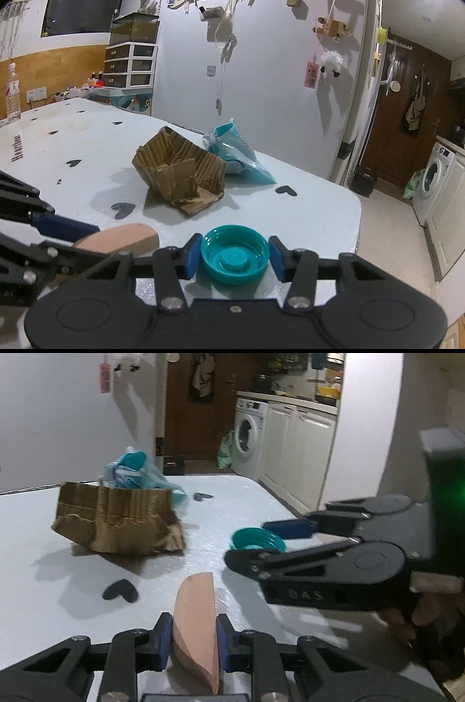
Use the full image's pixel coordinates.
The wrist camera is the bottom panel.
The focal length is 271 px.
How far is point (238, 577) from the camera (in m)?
0.224
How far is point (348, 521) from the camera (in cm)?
18.7
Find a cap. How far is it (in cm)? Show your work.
Pixel: (257, 540)
Edges: (231, 538), (283, 540)
Size in the image = sqrt((283 - 231)^2 + (540 - 538)^2) = 52 px
Physical size ≈ 4.9 cm
Depth = focal length * physical size / size in the image = 271 * 4.9 / 52 = 25.5 cm
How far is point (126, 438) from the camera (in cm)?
83.8
